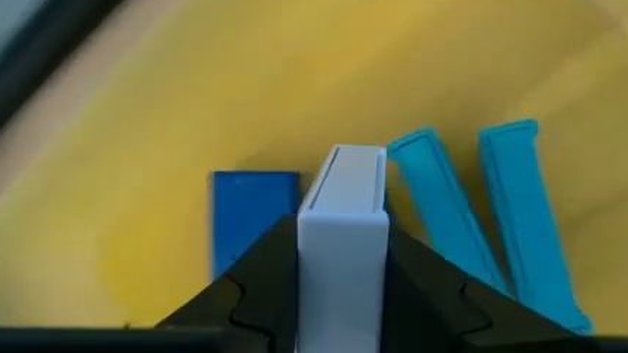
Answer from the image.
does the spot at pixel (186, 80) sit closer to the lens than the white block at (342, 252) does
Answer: no
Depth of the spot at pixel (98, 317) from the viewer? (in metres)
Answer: 0.223 m
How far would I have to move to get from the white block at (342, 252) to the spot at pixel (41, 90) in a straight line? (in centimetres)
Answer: 21.5 cm
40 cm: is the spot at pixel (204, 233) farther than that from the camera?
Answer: no
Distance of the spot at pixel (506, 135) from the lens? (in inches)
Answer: 5.5 in
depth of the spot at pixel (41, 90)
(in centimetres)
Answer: 23.2 cm
